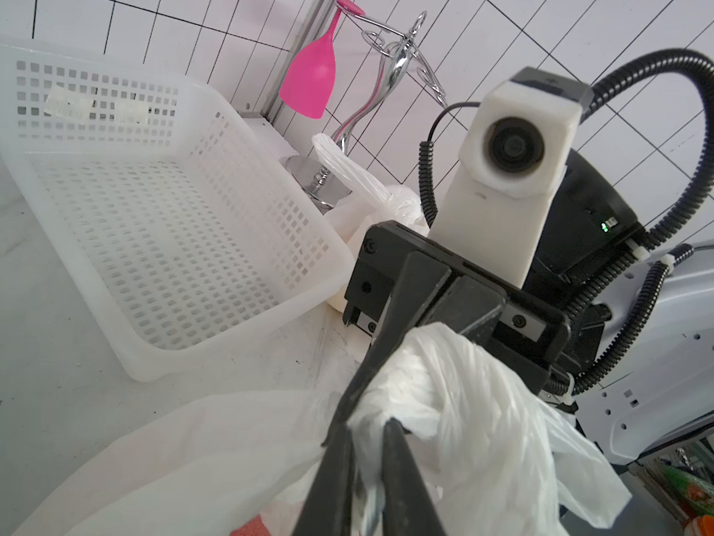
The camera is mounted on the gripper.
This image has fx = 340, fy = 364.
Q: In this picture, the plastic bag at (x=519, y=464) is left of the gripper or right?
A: Going by the photo, right.
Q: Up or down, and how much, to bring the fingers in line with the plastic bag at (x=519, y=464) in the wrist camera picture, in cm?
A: The plastic bag at (x=519, y=464) is 0.3 cm down.
